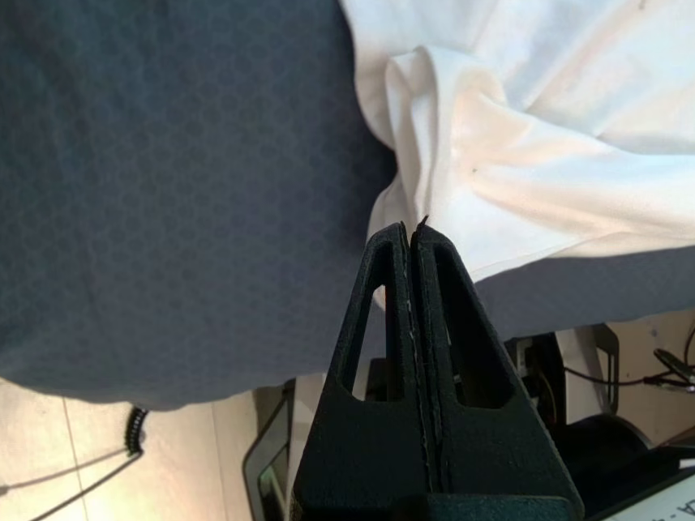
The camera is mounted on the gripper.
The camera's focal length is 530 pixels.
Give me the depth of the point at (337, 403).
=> roughly 8.3 centimetres
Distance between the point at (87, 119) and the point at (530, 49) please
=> roughly 18.0 centimetres
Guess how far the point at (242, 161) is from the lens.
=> roughly 19.9 centimetres
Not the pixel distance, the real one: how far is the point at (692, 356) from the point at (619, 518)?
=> roughly 89.7 centimetres
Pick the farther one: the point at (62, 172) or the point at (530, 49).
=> the point at (530, 49)
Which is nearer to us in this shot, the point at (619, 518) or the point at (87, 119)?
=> the point at (87, 119)
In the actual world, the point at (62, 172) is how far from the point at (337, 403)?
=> roughly 15.3 centimetres
